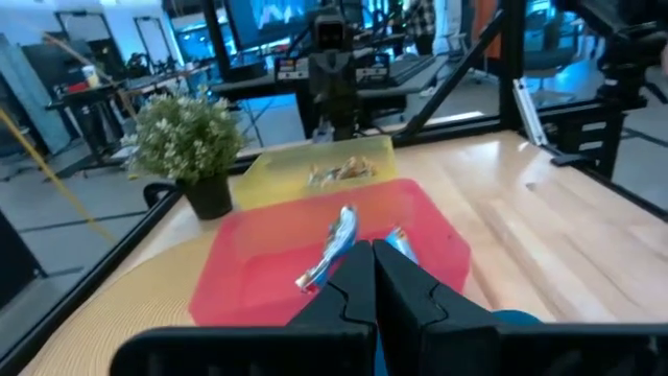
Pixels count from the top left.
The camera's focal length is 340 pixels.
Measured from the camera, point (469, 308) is 0.06 metres away.
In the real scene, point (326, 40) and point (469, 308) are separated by 0.55 metres, point to point.
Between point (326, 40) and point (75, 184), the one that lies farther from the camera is point (75, 184).
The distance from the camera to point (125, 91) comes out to 3.60 metres.
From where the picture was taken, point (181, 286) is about 0.45 metres away.
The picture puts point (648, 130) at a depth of 2.56 metres.
